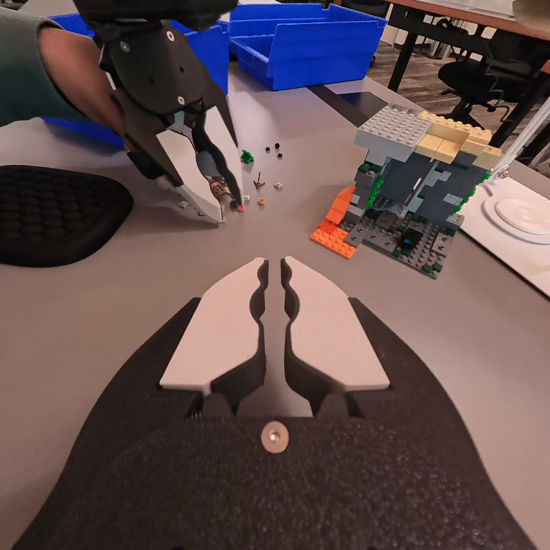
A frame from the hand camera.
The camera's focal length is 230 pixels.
- distance camera the point at <119, 218>
Round it. Say it as you would aloud.
- Twenty-four centimetres
- At what distance from the camera does the point at <166, 357> appear? Round it. Say it as you would aloud.
- Seven centimetres
- Say whether the point at <296, 93> sits closer to the lens than the point at <526, 285> does. (yes/no)
- No
- Assess if the point at <161, 54> is at a larger distance from the camera than the point at <218, 52>. (yes/no)
- No
